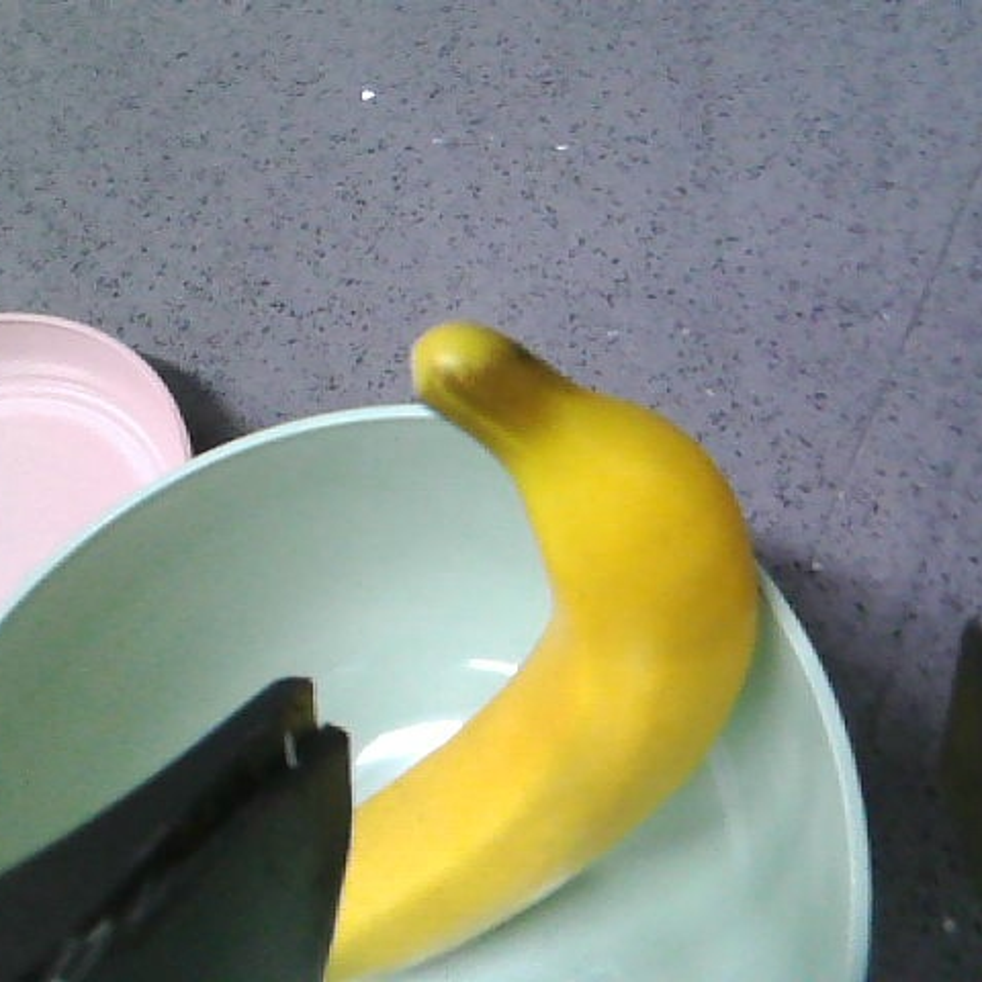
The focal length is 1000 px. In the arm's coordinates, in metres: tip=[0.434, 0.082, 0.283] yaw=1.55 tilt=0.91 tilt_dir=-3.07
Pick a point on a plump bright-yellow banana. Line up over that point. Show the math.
Plump bright-yellow banana: at (627, 690)
Spot straight below the gripper: (720, 914)
Error right in the image ≈ -0.011 m
Error up in the image ≈ 0.027 m
Image right, in the arm's axes = (cos(yaw), sin(yaw)) = (cos(1.55), sin(1.55)) = (0.021, 1.000)
Image up, in the arm's axes = (-sin(yaw), cos(yaw)) = (-1.000, 0.021)
Move = error right × image right + error up × image up = -0.011 × (0.021, 1.000) + 0.027 × (-1.000, 0.021) = (-0.027, -0.010) m
Goal = tip + move = (0.434, 0.082) + (-0.027, -0.010) = (0.407, 0.072) m
Length of the move = √((-0.027)² + (-0.010)²) = 0.029 m
Already lined up (within 0.02 m)? 0.029 ≥ 0.02, so no
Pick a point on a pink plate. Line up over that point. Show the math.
Pink plate: at (76, 424)
Spot straight below the gripper: (720, 914)
Error right in the image ≈ -0.215 m
Error up in the image ≈ 0.167 m
Image right, in the arm's axes = (cos(yaw), sin(yaw)) = (cos(1.55), sin(1.55)) = (0.021, 1.000)
Image up, in the arm's axes = (-sin(yaw), cos(yaw)) = (-1.000, 0.021)
Move = error right × image right + error up × image up = -0.215 × (0.021, 1.000) + 0.167 × (-1.000, 0.021) = (-0.172, -0.211) m
Goal = tip + move = (0.434, 0.082) + (-0.172, -0.211) = (0.262, -0.129) m
Length of the move = √((-0.172)² + (-0.211)²) = 0.272 m
Already lined up (within 0.02 m)? 0.272 ≥ 0.02, so no
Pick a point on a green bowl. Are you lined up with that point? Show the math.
Green bowl: at (348, 551)
Spot straight below the gripper: (720, 914)
Error right in the image ≈ -0.089 m
Error up in the image ≈ 0.084 m
Image right, in the arm's axes = (cos(yaw), sin(yaw)) = (cos(1.55), sin(1.55)) = (0.021, 1.000)
Image up, in the arm's axes = (-sin(yaw), cos(yaw)) = (-1.000, 0.021)
Move = error right × image right + error up × image up = -0.089 × (0.021, 1.000) + 0.084 × (-1.000, 0.021) = (-0.086, -0.087) m
Goal = tip + move = (0.434, 0.082) + (-0.086, -0.087) = (0.348, -0.005) m
Length of the move = √((-0.086)² + (-0.087)²) = 0.122 m
Lined up (within 0.02 m)? 0.122 ≥ 0.02, so no
